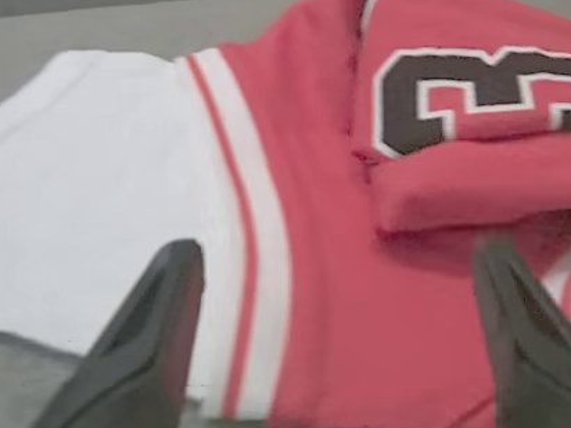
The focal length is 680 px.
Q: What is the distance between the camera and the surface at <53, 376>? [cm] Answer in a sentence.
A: The surface at <53, 376> has a depth from the camera of 16.4 centimetres.
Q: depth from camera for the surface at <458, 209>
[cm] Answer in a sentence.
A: The surface at <458, 209> has a depth from the camera of 18.9 centimetres.
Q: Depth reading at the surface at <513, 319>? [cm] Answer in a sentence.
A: The surface at <513, 319> sits 8.6 centimetres from the camera.
